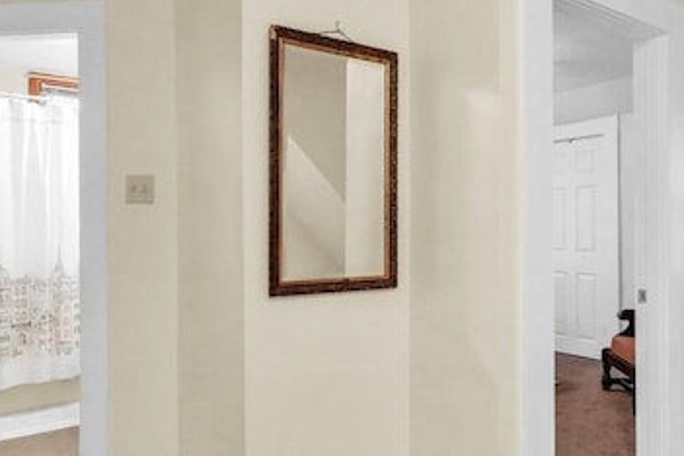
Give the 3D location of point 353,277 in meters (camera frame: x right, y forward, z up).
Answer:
(0.05, 2.16, -0.17)

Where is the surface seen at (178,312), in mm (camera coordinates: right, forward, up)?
(-604, 2515, -318)

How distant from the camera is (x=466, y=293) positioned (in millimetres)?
2045

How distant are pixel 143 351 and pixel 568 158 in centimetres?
407

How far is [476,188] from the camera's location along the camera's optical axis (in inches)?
78.4

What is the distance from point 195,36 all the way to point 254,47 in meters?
0.44

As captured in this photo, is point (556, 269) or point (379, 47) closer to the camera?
point (379, 47)

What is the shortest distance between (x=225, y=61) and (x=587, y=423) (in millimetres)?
2798

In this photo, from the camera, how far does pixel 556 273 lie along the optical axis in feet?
17.8

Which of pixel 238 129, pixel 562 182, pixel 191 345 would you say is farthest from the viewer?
pixel 562 182

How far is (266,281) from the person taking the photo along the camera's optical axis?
200 centimetres

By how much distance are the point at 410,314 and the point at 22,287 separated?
2.65m

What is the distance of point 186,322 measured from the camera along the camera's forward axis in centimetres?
244

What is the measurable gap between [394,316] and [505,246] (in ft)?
1.75

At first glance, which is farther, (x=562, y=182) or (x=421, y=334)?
(x=562, y=182)

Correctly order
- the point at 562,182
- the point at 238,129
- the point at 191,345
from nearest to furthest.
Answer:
the point at 238,129 → the point at 191,345 → the point at 562,182

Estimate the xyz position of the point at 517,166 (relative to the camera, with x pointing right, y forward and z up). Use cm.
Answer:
(56, 193, 19)

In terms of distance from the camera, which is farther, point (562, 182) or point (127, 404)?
point (562, 182)

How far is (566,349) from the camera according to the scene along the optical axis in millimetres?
5334

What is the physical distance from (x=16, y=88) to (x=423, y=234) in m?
3.14

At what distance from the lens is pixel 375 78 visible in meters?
2.19

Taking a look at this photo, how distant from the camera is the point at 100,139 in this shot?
100 inches

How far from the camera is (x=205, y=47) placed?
7.31ft
